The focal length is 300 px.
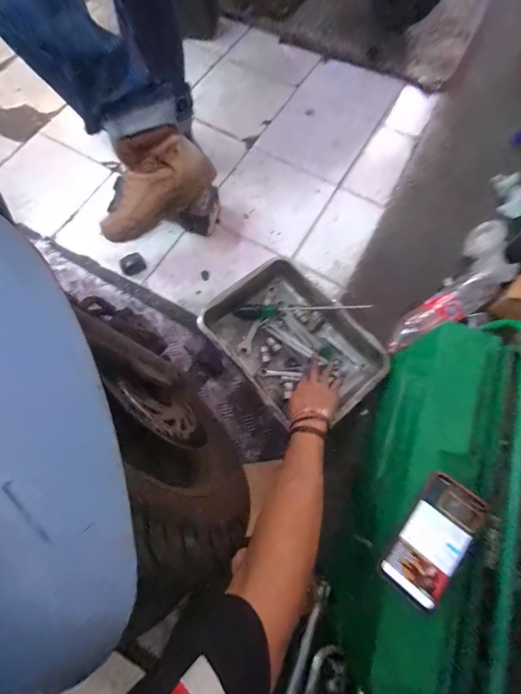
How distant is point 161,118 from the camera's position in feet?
1.676

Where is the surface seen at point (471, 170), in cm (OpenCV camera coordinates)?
(65.6, -55.0, 94.5)

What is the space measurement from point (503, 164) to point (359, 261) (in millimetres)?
577

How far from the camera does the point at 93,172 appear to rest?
0.892 metres

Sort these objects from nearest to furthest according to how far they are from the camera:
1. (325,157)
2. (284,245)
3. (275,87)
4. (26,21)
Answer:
(26,21)
(284,245)
(325,157)
(275,87)

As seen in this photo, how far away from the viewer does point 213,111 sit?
1021 millimetres

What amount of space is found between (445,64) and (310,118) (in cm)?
51.7

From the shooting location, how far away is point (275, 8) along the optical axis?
1106 mm

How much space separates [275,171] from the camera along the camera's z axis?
0.900m

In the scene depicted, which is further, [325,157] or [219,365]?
[325,157]

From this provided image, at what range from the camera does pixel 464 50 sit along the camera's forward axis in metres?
1.033

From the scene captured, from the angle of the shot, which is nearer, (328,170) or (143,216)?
(143,216)

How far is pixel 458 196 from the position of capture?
2.984ft

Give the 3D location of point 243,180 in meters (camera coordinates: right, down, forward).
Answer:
(-0.051, -0.497, 0.905)

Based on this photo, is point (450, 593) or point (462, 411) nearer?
point (450, 593)

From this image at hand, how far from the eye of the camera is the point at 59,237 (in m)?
0.850

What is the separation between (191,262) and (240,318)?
0.704ft

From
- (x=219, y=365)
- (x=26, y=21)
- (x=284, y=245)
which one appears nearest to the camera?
(x=26, y=21)

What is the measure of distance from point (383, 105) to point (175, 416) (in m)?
1.188

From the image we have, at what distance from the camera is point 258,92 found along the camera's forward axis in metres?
1.084

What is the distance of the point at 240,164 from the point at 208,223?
26.7 centimetres

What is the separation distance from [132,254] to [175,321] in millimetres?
227

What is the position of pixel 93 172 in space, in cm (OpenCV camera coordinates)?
(-49.0, -51.5, 89.3)
